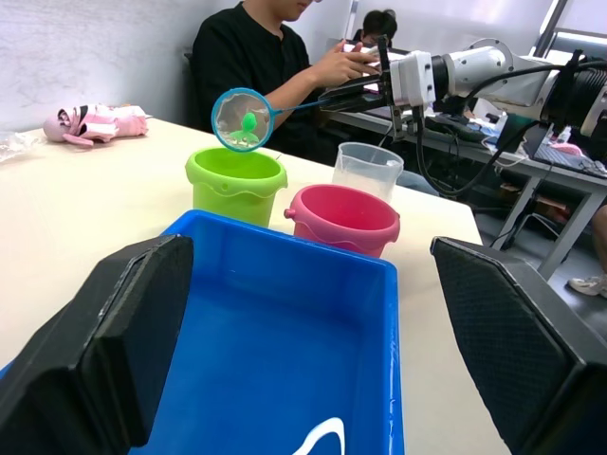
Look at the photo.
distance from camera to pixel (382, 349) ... 23 centimetres
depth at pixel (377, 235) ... 34 centimetres
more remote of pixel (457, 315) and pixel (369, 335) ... Pixel (369, 335)
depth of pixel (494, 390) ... 7 centimetres
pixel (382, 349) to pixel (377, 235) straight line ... 13 centimetres
